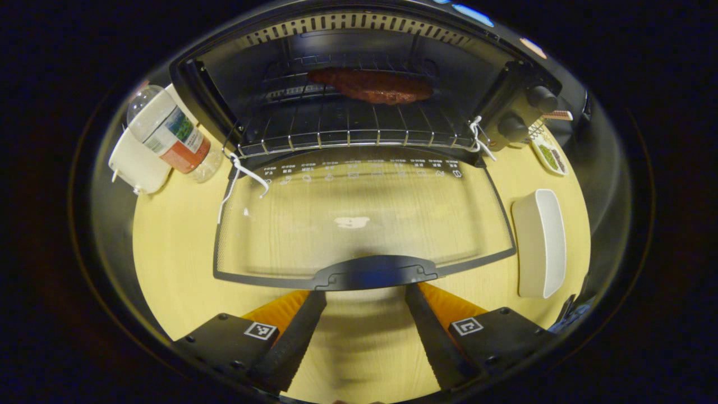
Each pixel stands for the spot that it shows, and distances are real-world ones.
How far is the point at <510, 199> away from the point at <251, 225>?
roughly 31.0 cm
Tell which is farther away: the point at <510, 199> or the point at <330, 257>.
Looks like the point at <510, 199>.
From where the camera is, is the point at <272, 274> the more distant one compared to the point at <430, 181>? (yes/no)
No
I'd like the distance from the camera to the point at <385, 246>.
Approximately 15.1 cm.
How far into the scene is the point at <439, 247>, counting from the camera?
Close to 15.0 cm.
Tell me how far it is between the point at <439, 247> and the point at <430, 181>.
That's roughly 7.7 cm.
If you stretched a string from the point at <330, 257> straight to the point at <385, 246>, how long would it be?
4.9 cm or so.
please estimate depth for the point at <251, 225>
Estimated at 15.3 cm.
